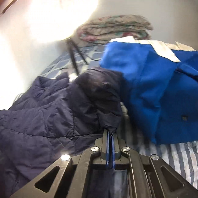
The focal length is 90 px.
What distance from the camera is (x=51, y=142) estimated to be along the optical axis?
151 mm

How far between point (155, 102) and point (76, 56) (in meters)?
0.512

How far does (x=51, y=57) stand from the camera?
0.772 m

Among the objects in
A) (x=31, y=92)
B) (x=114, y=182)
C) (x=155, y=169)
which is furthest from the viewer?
(x=31, y=92)

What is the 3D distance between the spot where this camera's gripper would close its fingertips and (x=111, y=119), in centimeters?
2.5

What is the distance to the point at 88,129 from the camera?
5.27 inches

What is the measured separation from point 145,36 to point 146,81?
90.2cm

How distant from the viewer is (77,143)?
0.135 meters

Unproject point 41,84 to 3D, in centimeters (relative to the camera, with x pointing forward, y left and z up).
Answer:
(34.6, 24.4, 6.5)

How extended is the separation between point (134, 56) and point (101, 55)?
0.421m

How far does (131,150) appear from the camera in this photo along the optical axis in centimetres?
7.1

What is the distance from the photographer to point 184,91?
0.106m

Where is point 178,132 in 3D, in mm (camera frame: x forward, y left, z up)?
(112, -135, -56)

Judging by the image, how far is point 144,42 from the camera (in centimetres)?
22.2

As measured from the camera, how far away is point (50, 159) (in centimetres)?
13.0

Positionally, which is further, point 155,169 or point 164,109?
point 164,109

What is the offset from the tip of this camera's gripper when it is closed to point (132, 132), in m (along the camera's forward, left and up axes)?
(0.036, -0.049, -0.017)

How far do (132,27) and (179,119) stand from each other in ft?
2.934

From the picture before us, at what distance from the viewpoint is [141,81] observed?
0.127 metres

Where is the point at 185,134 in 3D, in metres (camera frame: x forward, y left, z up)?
(0.106, -0.152, -0.060)

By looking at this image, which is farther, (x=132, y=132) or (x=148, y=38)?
(x=148, y=38)

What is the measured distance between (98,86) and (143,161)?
91mm

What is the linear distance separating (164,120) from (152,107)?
34 mm

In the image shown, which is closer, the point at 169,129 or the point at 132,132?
the point at 169,129

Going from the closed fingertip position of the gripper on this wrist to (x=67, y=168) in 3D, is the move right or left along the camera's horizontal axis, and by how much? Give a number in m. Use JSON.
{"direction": "left", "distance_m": 0.038}

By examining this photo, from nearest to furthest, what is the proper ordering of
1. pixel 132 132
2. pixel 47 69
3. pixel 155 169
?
pixel 155 169, pixel 132 132, pixel 47 69

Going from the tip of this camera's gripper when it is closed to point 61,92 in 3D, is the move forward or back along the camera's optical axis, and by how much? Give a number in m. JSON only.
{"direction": "forward", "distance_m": 0.122}
